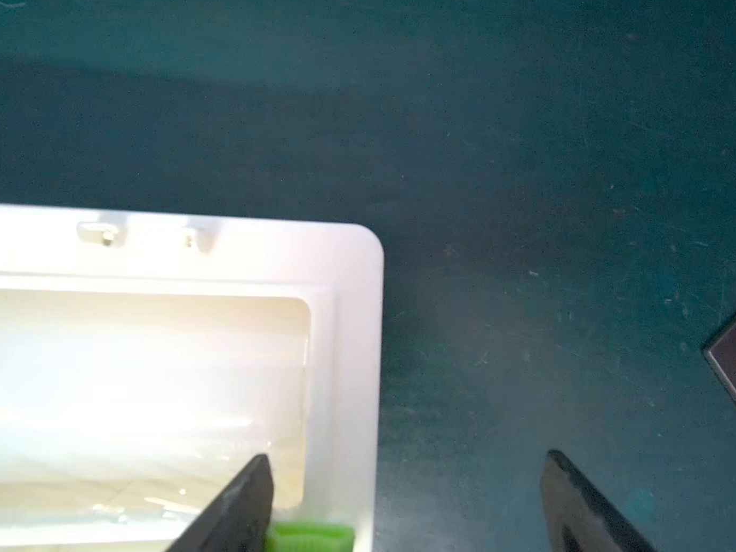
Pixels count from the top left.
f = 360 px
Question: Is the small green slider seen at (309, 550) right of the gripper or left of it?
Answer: left

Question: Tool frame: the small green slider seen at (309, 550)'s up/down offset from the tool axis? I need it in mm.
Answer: down 3 mm

